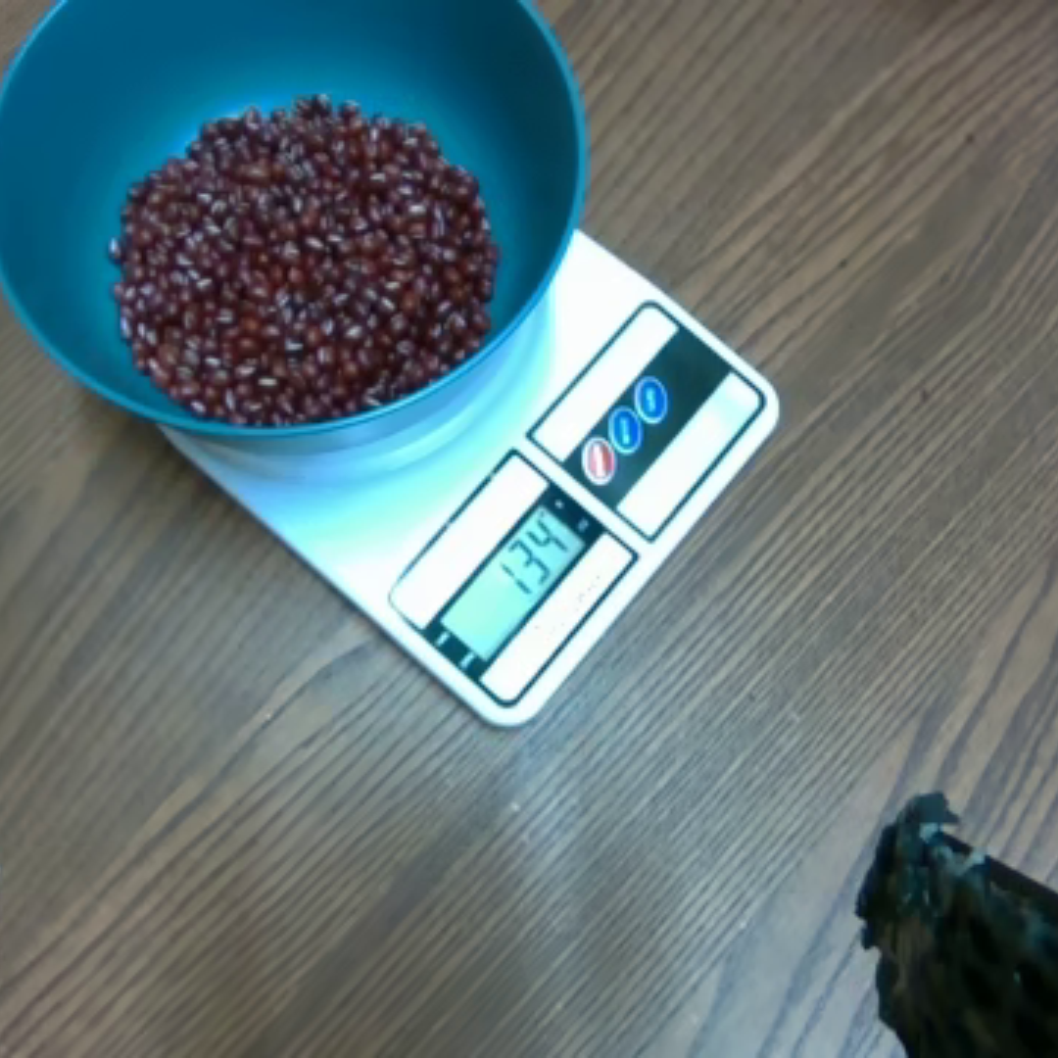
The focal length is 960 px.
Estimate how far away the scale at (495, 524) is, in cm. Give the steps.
Physical size ~ 15.0 cm
Opposite edges: (338, 586), (622, 265)
Size in the image = sqrt((622 - 338)**2 + (586 - 265)**2) = 429 px
Depth = focal length * physical size / size in the image = 960 * 15.0 / 429 = 33.6 cm
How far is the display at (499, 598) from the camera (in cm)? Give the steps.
Physical size ~ 5.1 cm
Opposite edges: (464, 642), (561, 523)
Size in the image = sqrt((561 - 464)**2 + (642 - 523)**2) = 154 px
Depth = focal length * physical size / size in the image = 960 * 5.1 / 154 = 31.8 cm
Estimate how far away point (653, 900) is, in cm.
30.4
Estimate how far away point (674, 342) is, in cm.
33.0
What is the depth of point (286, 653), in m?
0.33
